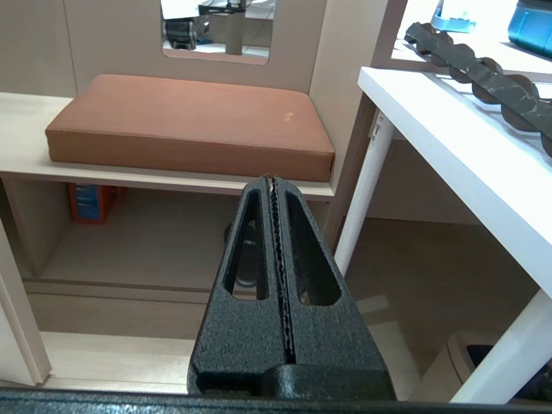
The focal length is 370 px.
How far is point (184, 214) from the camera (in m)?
1.335
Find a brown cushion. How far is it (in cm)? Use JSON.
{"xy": [188, 123], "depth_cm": 94.2}
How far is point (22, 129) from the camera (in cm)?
103.8
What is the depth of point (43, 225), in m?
1.087
